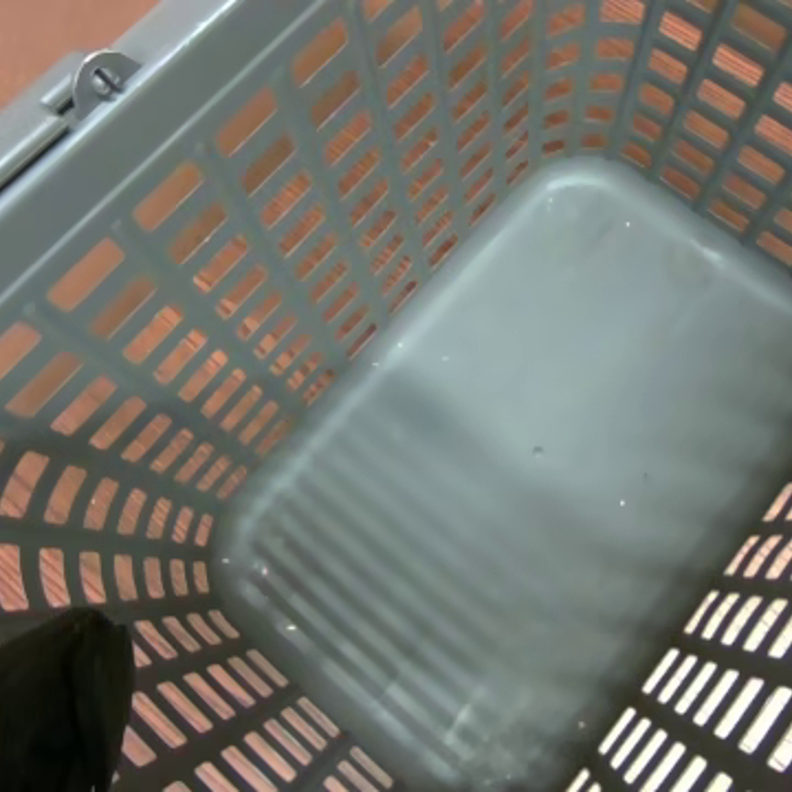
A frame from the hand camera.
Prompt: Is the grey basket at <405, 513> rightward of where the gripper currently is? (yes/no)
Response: no

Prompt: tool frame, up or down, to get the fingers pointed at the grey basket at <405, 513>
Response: down

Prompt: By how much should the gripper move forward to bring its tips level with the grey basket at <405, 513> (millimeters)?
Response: ~223 mm

